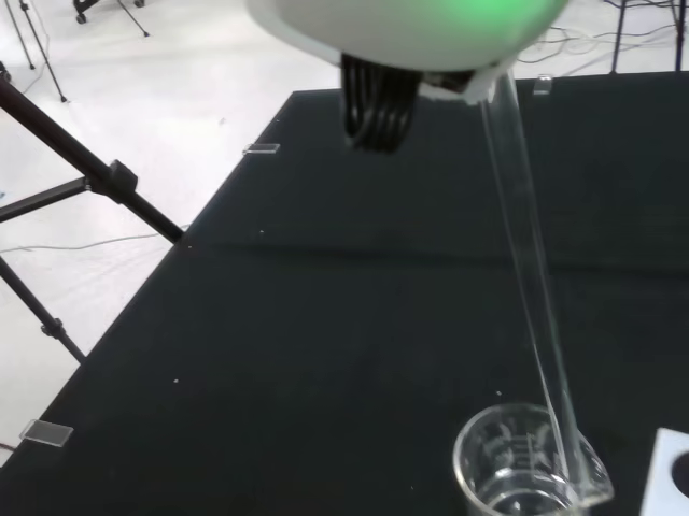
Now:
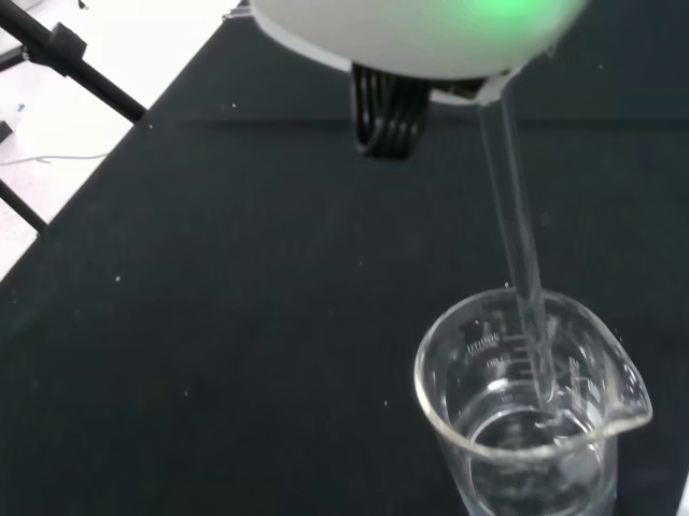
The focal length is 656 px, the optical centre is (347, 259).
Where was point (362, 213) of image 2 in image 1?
[380, 330]
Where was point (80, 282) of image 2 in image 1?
[142, 383]
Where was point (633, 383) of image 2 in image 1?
[599, 471]
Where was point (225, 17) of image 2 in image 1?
[245, 152]
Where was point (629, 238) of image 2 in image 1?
[589, 359]
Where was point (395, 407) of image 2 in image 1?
[420, 490]
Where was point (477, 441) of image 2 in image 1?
[488, 515]
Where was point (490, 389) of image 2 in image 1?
[499, 475]
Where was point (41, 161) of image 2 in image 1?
[22, 249]
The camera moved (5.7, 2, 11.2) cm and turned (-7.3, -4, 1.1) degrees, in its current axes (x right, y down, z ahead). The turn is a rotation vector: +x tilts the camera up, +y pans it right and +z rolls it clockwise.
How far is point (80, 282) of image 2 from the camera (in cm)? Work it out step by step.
Match in image 1: (142, 383)
Lens distortion: small
Corrected for the turn = (142, 383) rotated by (7.3, 4, -1.1) degrees = (196, 300)
Parallax in x = 196 - 80 = 116 px
Pixels from centre = 196 - 347 = -151 px
Depth = (focal length × move right - pixels from centre × move ahead) / parallax = (656 × 5.7 - (-151) × 11.2) / 116 = (3739.2 - (-1691.2)) / 116 = 5430.4 / 116 = 46.8 cm
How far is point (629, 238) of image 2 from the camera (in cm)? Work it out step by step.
Match in image 1: (589, 359)
Lens distortion: small
Corrected for the turn = (589, 359) rotated by (7.3, 4, -1.1) degrees = (641, 271)
Parallax in y = 271 - 238 = 33 px
Pixels from centre = 271 - 259 = 12 px
Depth = (focal length × move down - pixels from centre × move ahead) / parallax = (656 × 2 - 12 × 11.2) / 33 = (1312 - 134.4) / 33 = 1177.6 / 33 = 35.7 cm
